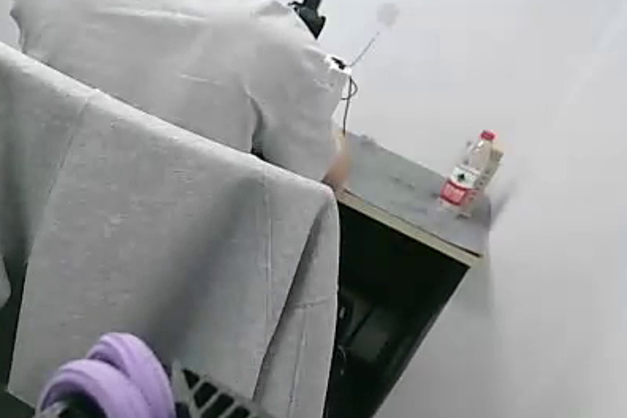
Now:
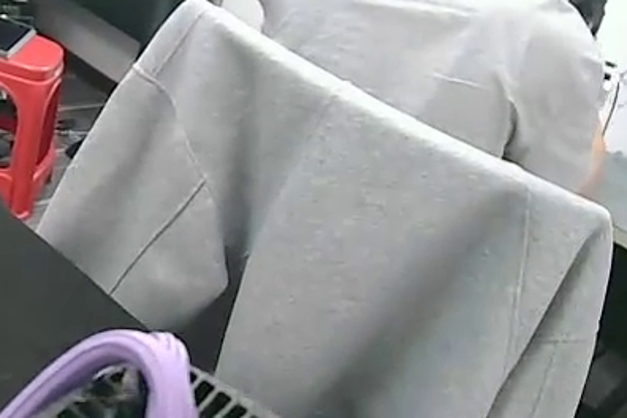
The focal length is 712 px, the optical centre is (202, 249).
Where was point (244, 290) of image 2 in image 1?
[27, 296]
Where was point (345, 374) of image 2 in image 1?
hidden
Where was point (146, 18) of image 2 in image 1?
out of view
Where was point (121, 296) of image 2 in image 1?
out of view
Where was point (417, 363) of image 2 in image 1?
[194, 342]
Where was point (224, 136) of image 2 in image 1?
out of view
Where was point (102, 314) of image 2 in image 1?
out of view
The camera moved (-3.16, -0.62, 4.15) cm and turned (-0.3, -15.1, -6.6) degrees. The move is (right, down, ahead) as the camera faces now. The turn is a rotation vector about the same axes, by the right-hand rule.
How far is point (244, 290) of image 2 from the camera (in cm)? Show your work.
In image 1: (27, 296)
Lens distortion: small
With the camera's turn undone = (27, 296) rotated by (0.3, 15.1, 6.6) degrees = (214, 282)
Shift in x = 214 − 244 = -30 px
Pixels from centre = 214 − 202 = 12 px
Depth = (focal length × move right − pixels from centre × move ahead) / shift = (712 × (-3.16) − 12 × 4.15) / (-30) = (-2249.92 − 49.8) / (-30) = -2299.72 / (-30) = 76.7 cm
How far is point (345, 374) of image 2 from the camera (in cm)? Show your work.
In image 1: hidden, so can't triangulate
Estimated depth ≈ 75.8 cm
